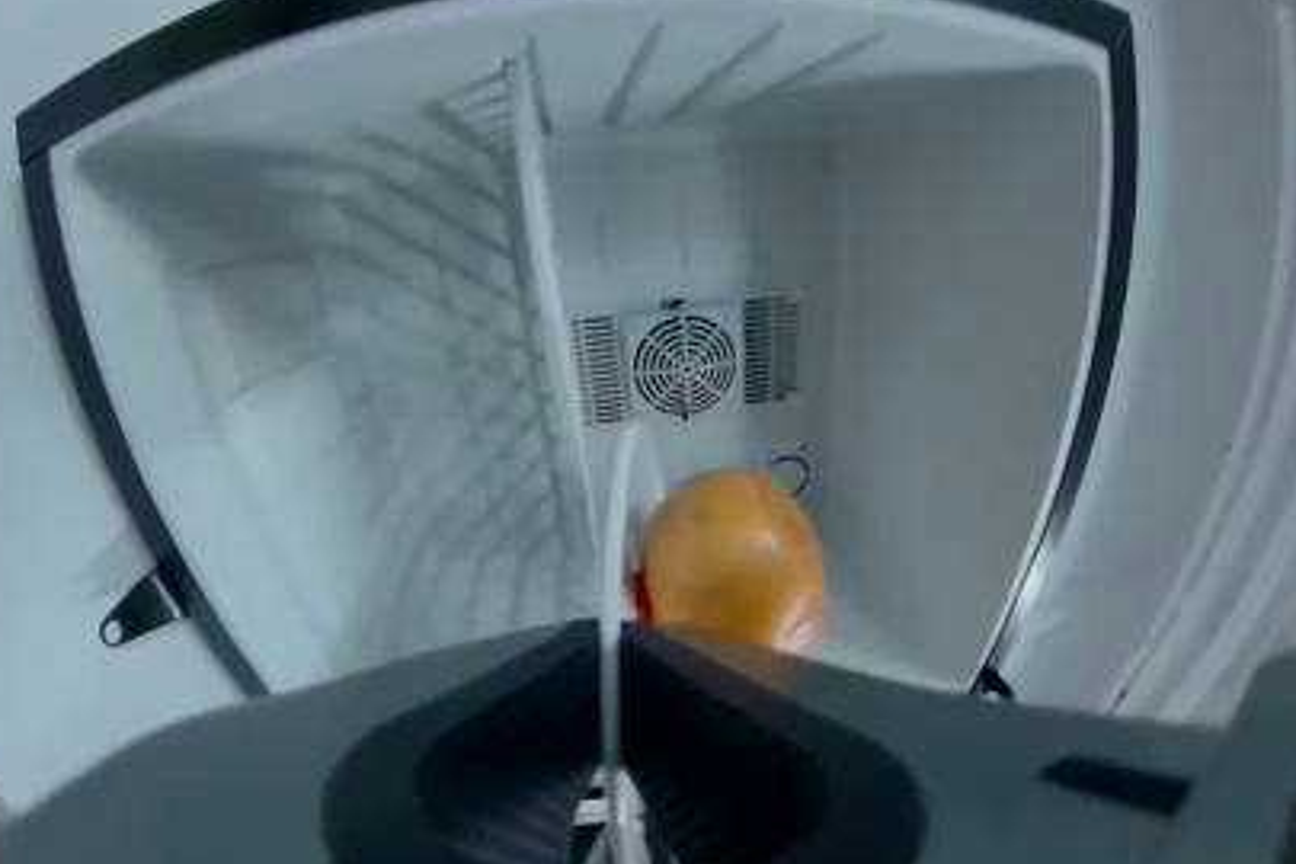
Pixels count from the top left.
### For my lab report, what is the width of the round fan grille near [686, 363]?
7.8 centimeters

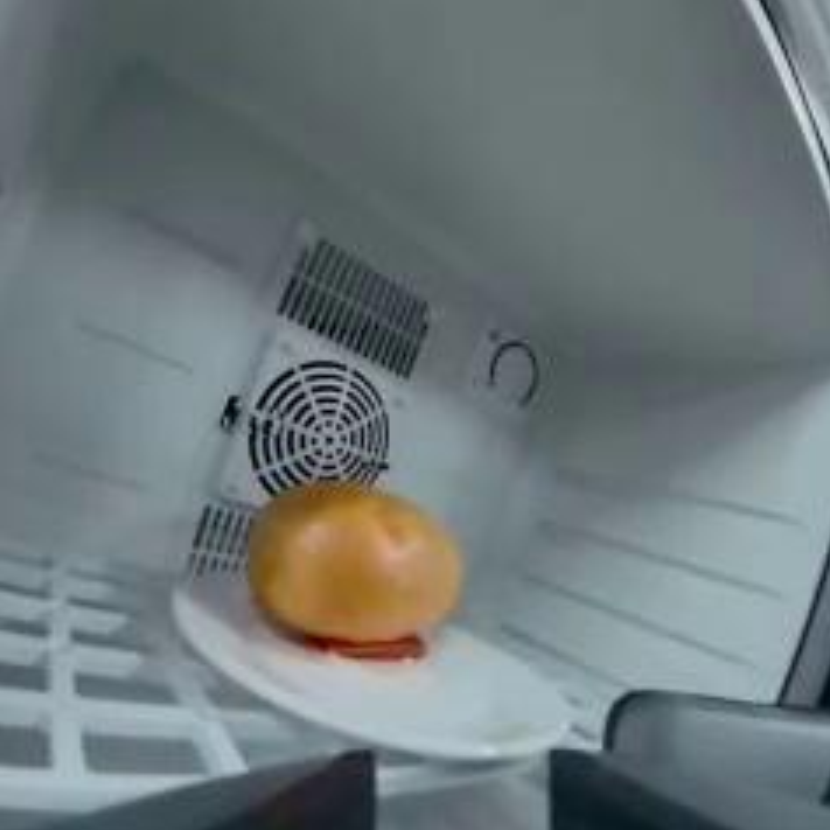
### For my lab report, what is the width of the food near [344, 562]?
7.6 centimeters

